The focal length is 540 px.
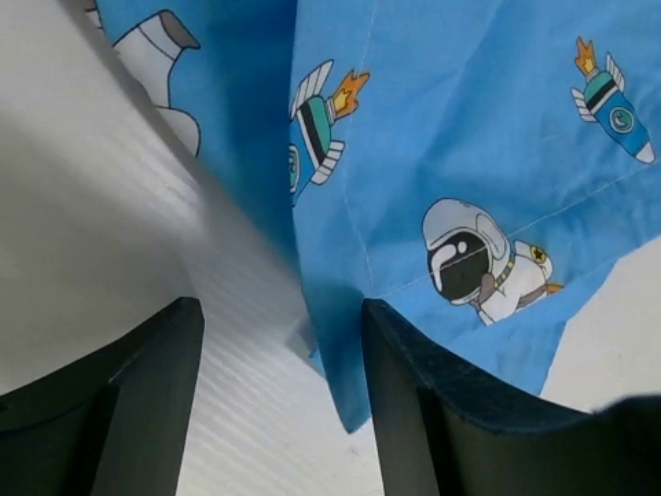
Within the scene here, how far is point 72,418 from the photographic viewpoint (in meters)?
0.067

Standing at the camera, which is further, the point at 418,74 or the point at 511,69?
the point at 511,69

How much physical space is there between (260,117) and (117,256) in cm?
5.1

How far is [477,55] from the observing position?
174mm

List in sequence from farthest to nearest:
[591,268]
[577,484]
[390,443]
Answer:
[591,268]
[390,443]
[577,484]

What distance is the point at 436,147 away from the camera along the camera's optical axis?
0.173m

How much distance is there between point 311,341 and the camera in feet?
0.571

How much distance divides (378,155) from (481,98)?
0.155 ft

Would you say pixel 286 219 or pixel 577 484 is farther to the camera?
pixel 286 219

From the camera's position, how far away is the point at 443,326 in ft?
0.594

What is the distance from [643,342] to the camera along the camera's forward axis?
288mm

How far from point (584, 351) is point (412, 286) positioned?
137 mm

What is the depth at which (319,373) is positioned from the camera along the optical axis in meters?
0.179

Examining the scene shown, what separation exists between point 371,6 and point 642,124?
141mm

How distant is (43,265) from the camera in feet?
0.411

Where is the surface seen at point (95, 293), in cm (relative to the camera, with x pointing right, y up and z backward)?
(-6.0, -1.2, -13.3)

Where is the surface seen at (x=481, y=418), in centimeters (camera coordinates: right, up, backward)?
(1.8, -2.1, -6.7)

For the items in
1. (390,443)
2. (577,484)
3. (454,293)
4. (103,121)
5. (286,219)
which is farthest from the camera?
(454,293)

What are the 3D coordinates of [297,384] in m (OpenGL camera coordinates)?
(-0.011, -0.044, -0.175)

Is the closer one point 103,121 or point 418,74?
point 103,121

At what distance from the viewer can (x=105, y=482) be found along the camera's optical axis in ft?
0.248

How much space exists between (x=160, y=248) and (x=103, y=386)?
6.2 cm

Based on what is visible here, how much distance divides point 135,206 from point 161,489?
67 mm
